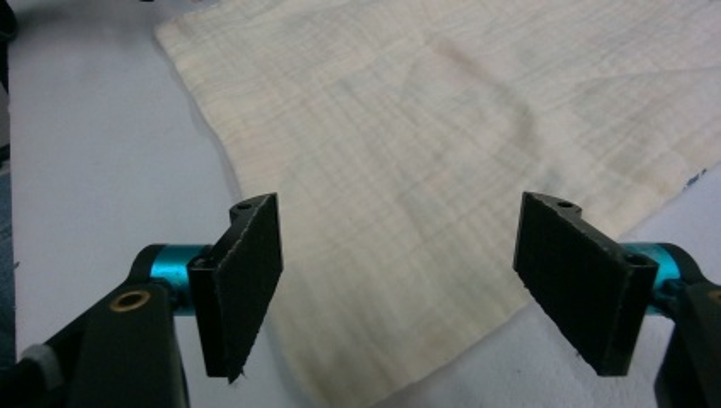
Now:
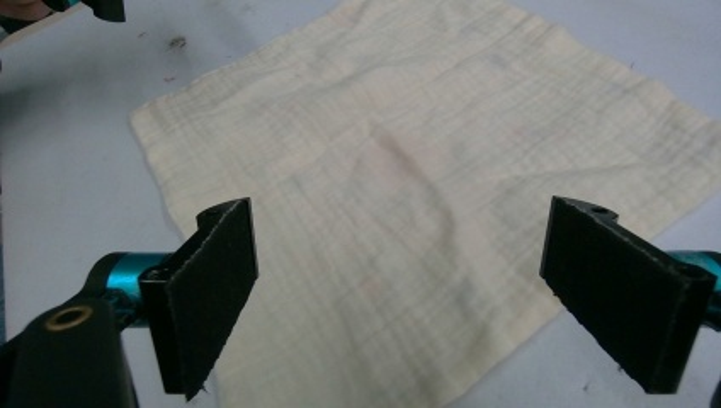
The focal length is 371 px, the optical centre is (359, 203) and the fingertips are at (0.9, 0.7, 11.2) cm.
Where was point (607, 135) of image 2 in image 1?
[696, 40]
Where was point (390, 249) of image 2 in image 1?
[457, 144]
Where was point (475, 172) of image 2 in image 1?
[547, 75]
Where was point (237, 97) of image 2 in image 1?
[274, 12]
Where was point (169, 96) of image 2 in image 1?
[197, 12]
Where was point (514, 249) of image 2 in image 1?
[601, 145]
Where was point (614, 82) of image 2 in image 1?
out of view
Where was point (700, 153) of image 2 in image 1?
out of view
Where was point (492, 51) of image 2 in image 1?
out of view
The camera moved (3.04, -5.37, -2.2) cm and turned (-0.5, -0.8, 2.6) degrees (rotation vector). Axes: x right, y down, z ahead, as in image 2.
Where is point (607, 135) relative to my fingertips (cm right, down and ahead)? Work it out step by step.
Match in image 1: (696, 40)
Lens distortion: small
With the camera's turn undone = (696, 40) rotated by (0.5, 0.8, -2.6) degrees = (699, 18)
Shift in y = 18 - 135 = -117 px
Pixels from centre = 18 - 203 = -185 px
Depth = (focal length · move down - pixels from centre · move ahead) / shift = (371 · (-5.37) - (-185) · (-2.2)) / (-117) = (-1992.27 - 407) / (-117) = -2399.27 / (-117) = 20.5 cm
Right of the camera ≈ 13.9 cm
Down from the camera ≈ -3.8 cm
Offset = (right, down, depth) - fingertips = (13.9, -3.8, 20.5) - (0.9, 0.7, 11.2) = (13.0, -4.5, 9.3) cm
Is that point where the fingertips would close? no
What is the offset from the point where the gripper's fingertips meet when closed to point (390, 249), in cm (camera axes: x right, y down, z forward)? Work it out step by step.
Match in image 1: (457, 144)
Lens distortion: small
With the camera's turn undone = (457, 144) rotated by (0.5, 0.8, -2.6) degrees = (460, 136)
Shift in y = 136 - 249 = -113 px
Pixels from centre = 136 - 203 = -67 px
Depth = (focal length · move down - pixels from centre · move ahead) / shift = (371 · (-5.37) - (-67) · (-2.2)) / (-113) = (-1992.27 - 147.4) / (-113) = -2139.67 / (-113) = 18.9 cm
Right of the camera = (x - centre x) · depth / focal length = (390 - 359) · 18.9 / 371 = 1.6 cm
Down from the camera = (y - centre y) · depth / focal length = (249 - 203) · 18.9 / 371 = 2.3 cm
Offset = (right, down, depth) - fingertips = (1.6, 2.3, 18.9) - (0.9, 0.7, 11.2) = (0.7, 1.6, 7.7) cm
Is that point where the fingertips would close? no
